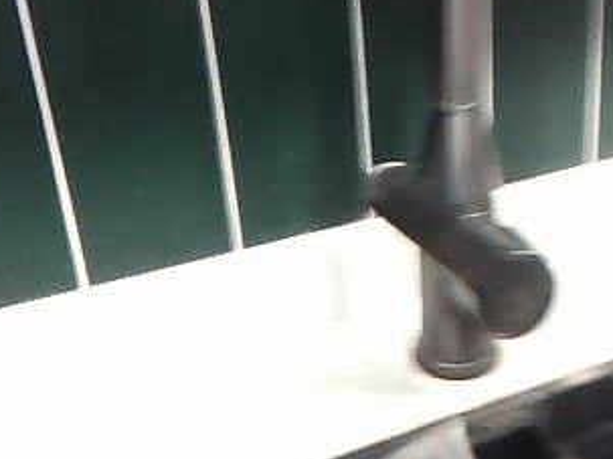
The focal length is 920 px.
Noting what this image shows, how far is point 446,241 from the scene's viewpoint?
367 millimetres

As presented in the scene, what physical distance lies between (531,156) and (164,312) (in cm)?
23.2

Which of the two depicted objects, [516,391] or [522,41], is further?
[522,41]

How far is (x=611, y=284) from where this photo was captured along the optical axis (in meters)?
0.540

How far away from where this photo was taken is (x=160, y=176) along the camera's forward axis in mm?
468

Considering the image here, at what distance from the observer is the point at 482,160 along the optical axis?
425mm

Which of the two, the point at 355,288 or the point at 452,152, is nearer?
the point at 452,152

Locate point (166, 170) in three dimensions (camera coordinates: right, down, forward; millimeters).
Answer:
(-68, -29, 468)

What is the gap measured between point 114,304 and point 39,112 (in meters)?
0.104

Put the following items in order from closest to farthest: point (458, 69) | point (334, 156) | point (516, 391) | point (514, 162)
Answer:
point (458, 69), point (516, 391), point (334, 156), point (514, 162)

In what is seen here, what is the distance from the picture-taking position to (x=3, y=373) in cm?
47.3

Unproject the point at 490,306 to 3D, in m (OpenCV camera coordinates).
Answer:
(0.078, 0.033, 0.386)

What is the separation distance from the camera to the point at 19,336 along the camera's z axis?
0.470m

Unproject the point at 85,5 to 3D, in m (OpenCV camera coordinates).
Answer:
(-0.096, -0.100, 0.424)

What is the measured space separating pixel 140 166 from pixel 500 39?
208 mm

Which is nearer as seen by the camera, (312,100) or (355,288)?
(312,100)

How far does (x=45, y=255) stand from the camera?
1.527 feet

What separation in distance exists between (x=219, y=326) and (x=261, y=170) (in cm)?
8.7

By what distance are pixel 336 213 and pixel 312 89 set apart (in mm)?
73

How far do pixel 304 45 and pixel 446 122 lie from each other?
0.091m

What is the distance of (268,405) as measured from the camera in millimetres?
465

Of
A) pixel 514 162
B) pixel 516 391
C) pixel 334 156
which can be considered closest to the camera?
pixel 516 391

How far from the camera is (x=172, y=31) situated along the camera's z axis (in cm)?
44.2
